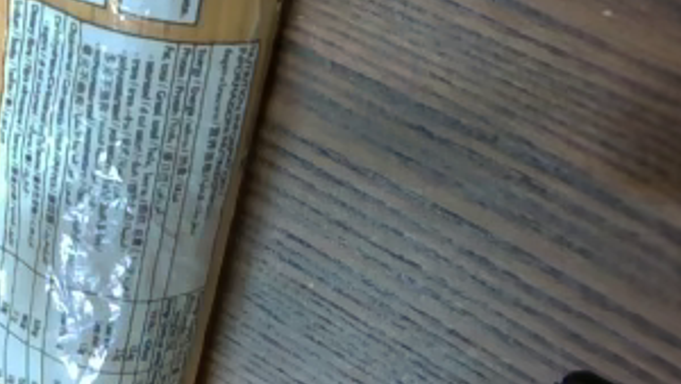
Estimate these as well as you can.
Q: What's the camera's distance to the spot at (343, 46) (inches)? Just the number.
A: 5.1
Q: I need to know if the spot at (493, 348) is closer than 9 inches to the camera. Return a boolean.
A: True
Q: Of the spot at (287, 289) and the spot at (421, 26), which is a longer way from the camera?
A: spot at (287, 289)
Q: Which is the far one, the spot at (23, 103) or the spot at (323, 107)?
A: spot at (323, 107)
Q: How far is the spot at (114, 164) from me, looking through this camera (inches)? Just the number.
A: 4.5
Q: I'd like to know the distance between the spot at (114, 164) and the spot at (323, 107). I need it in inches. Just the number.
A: 1.6
